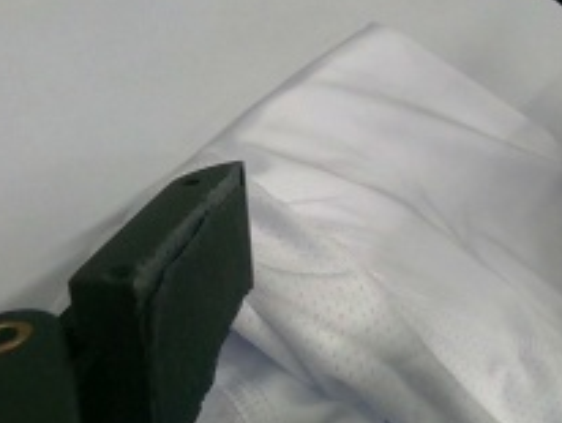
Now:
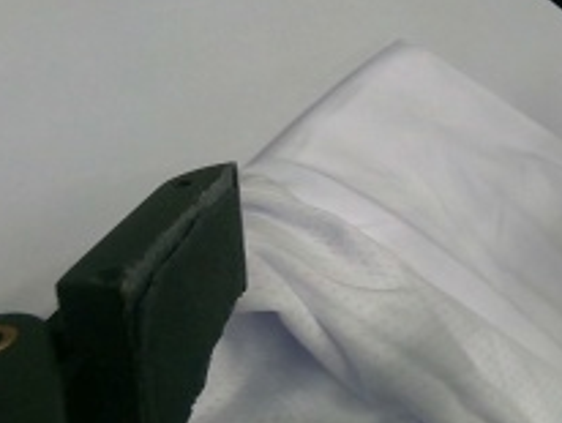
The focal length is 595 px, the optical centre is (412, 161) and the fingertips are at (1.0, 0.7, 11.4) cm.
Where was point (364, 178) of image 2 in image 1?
[323, 158]
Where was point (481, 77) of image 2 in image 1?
[446, 54]
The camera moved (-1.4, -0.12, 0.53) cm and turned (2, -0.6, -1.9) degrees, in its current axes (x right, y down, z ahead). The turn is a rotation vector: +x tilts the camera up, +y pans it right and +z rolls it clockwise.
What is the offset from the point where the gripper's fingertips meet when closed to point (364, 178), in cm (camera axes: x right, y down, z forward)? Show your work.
Match in image 1: (323, 158)
Lens distortion: small
With the camera's turn undone = (323, 158) rotated by (-2, 0.6, 1.9) degrees = (329, 176)
Parallax in x = 329 - 364 = -35 px
Pixels from centre = 329 - 412 = -83 px
Depth = (focal length * move right - pixels from centre * move ahead) / parallax = (595 * (-1.4) - (-83) * 0.53) / (-35) = (-833 - (-43.99)) / (-35) = -789.01 / (-35) = 22.5 cm
Right of the camera = (x - centre x) * depth / focal length = (364 - 412) * 22.5 / 595 = -1.8 cm
Down from the camera = (y - centre y) * depth / focal length = (178 - 161) * 22.5 / 595 = 0.6 cm
From the fingertips = (right, down, depth) - fingertips = (-1.8, 0.6, 22.5) - (1.0, 0.7, 11.4) = (-2.8, -0.1, 11.1) cm
Between the fingers? no
